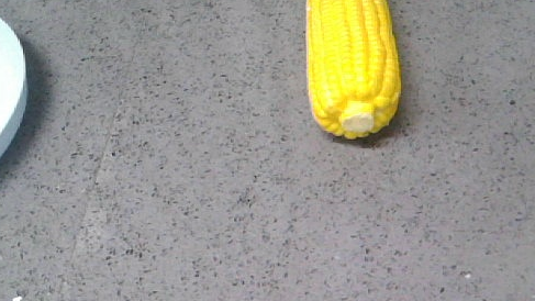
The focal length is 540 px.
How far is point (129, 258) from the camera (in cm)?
27.6
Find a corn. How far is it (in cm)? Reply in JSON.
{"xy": [352, 49], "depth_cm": 28.7}
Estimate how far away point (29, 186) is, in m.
0.301
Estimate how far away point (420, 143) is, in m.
0.310
